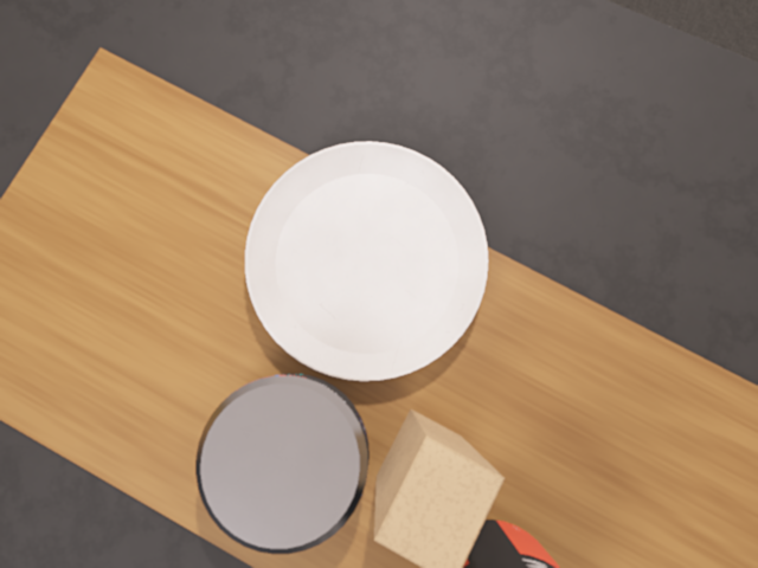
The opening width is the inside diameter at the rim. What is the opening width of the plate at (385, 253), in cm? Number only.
13.0
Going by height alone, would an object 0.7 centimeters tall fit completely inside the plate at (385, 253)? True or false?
True
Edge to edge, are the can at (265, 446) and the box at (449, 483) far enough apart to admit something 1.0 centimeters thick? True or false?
False
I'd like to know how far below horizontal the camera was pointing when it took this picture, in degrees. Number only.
82
